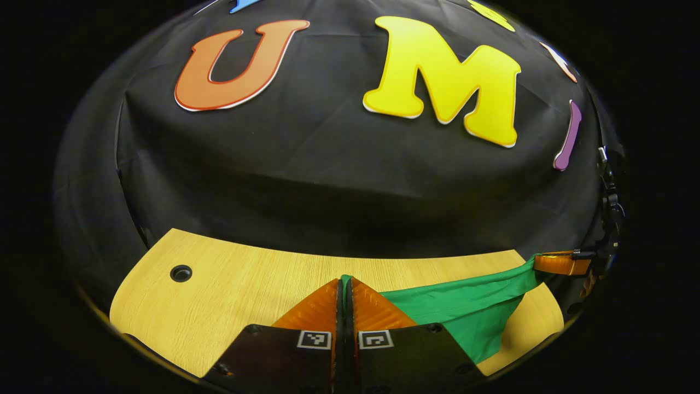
closest to lens, point (358, 69) or point (491, 185)	point (358, 69)
point (453, 172) depth from viewpoint (meters)	0.290
point (331, 326) vs point (430, 124) farther	point (430, 124)
distance camera to point (332, 131) (meters)	0.238
